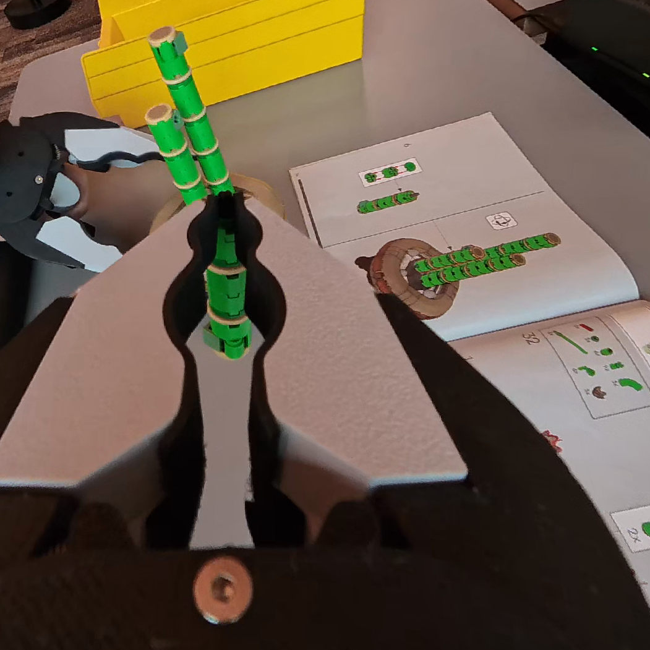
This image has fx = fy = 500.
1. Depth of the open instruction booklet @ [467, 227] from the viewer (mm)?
374
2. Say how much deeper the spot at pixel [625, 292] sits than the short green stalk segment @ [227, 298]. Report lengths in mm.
170
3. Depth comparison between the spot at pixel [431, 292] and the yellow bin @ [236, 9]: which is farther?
yellow bin @ [236, 9]
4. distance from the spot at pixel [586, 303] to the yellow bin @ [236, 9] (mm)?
363
